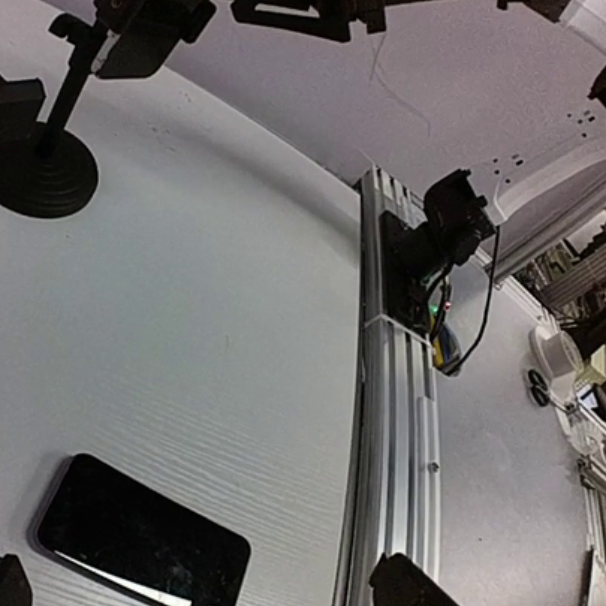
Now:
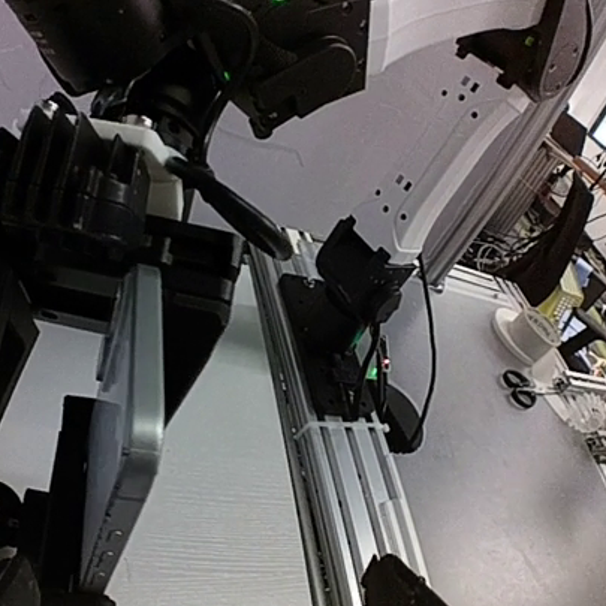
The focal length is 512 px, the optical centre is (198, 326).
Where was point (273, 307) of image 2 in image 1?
[371, 230]
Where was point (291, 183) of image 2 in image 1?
[414, 145]
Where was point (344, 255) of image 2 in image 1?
[452, 195]
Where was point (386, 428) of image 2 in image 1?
[434, 352]
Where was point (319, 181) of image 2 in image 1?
[436, 153]
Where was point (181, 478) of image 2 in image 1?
[281, 304]
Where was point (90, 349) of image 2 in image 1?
[234, 190]
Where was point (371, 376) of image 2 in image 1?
[432, 311]
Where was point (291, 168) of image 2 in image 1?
[418, 133]
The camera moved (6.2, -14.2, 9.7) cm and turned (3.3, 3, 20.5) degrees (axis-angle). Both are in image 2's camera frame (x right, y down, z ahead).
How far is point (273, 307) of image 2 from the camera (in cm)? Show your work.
In image 1: (371, 230)
Lens distortion: too large to triangulate
Depth ≈ 59.2 cm
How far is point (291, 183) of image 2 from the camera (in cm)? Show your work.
In image 1: (414, 145)
Lens distortion: too large to triangulate
Depth ≈ 62.6 cm
